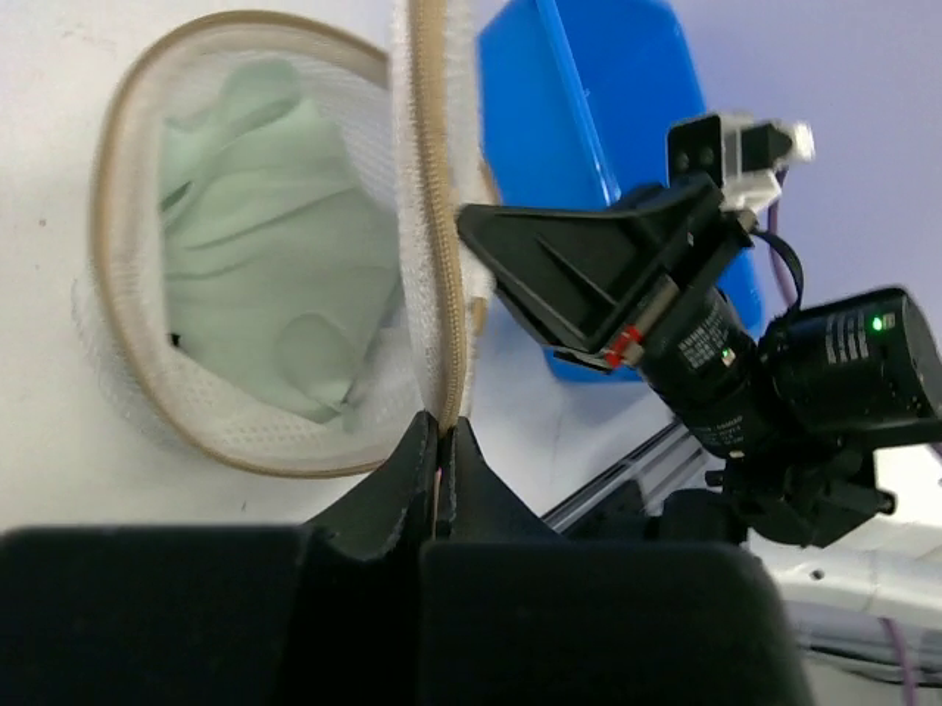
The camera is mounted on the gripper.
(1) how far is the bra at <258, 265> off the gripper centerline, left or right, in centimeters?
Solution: 10.6 cm left, more or less.
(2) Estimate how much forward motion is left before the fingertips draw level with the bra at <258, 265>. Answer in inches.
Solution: Roughly 5.8 in ahead of the tips.
